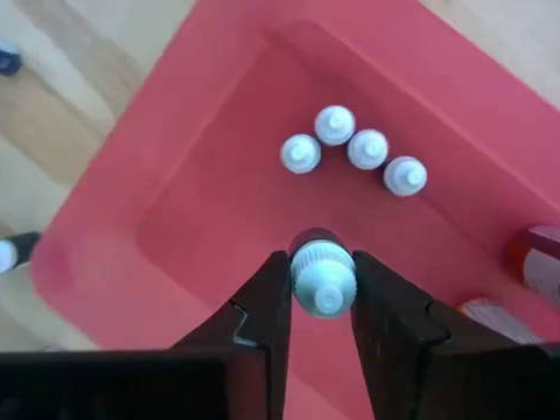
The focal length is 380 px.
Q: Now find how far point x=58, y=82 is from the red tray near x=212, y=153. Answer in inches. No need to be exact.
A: The distance is about 4 in.
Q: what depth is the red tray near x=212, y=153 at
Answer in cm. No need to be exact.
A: Roughly 22 cm.
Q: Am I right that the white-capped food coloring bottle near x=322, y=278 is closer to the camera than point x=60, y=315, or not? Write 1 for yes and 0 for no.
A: 1
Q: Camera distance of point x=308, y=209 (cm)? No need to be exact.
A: Roughly 21 cm from the viewpoint.
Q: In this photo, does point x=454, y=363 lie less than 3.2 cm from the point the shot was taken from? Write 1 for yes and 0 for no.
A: 0
